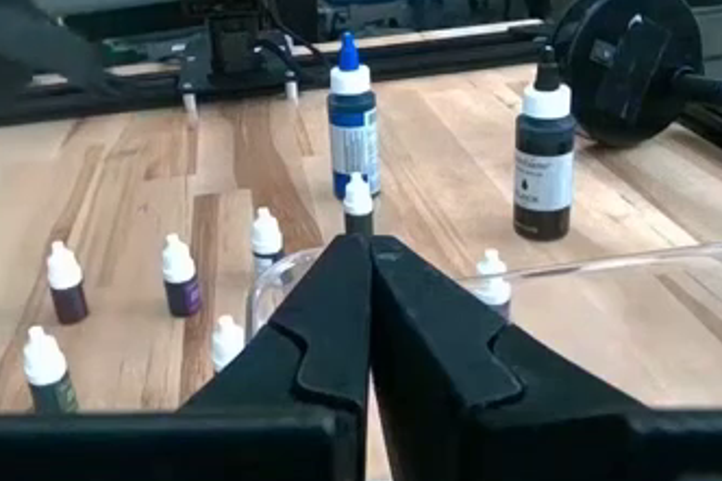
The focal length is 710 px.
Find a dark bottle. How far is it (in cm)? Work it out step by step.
Position in the image: (542, 190)
Edge pixels: (541, 240), (548, 49)
Span in pixels = √((548 - 541)² + (240 - 49)²) = 191 px
Real span ≈ 11.9 cm
Distance from the camera = focal length · real span / span in pixels = 710 · 11.9 / 191 = 44.2 cm
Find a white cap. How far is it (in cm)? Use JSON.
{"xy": [44, 360], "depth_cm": 32.7}
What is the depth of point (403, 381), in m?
0.081
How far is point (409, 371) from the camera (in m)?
0.078
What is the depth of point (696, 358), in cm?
34.0
